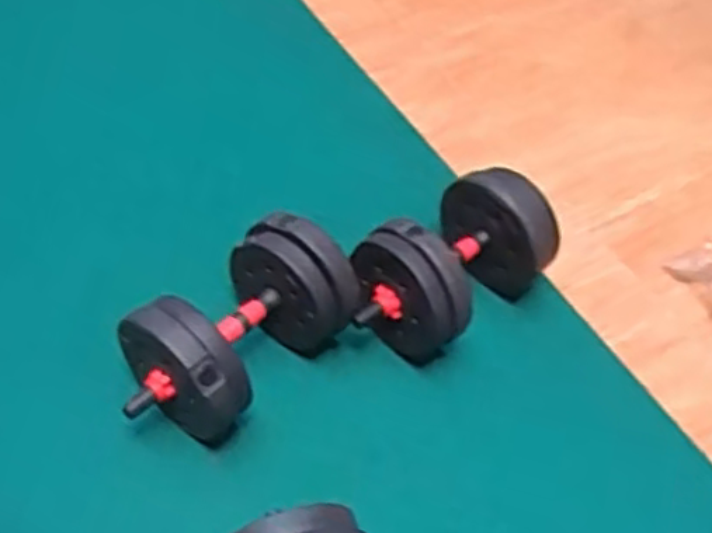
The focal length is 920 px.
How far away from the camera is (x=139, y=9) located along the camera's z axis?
1.980 meters

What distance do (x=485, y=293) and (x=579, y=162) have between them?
0.399 meters

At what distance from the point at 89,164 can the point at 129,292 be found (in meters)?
0.322

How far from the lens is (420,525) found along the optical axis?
1215 millimetres

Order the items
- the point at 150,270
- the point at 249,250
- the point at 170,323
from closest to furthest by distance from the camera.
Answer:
the point at 170,323 < the point at 249,250 < the point at 150,270

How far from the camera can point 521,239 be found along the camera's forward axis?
135.5 cm

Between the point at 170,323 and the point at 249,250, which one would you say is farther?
the point at 249,250

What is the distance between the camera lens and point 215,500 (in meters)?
1.215

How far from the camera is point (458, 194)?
55.19 inches

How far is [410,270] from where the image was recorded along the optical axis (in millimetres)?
1253

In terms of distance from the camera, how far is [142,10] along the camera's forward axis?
1.981 meters

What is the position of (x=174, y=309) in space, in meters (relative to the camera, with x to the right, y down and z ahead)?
(-0.223, 0.053, 1.134)

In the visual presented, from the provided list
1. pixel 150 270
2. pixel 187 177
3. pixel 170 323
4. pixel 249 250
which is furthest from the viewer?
pixel 187 177

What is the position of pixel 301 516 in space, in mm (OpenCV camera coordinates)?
(-61, 278, 1021)

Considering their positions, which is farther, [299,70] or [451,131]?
[299,70]

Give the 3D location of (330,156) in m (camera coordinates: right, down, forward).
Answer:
(-0.049, -0.212, 1.776)

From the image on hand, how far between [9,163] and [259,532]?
3.084 ft

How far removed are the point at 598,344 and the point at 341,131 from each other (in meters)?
0.647

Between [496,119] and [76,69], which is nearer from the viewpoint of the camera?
[496,119]

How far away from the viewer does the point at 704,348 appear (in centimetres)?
145.4

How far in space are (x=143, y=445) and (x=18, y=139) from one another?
71.4 cm

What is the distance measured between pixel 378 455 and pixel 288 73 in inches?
34.84

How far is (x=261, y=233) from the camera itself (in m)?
1.247
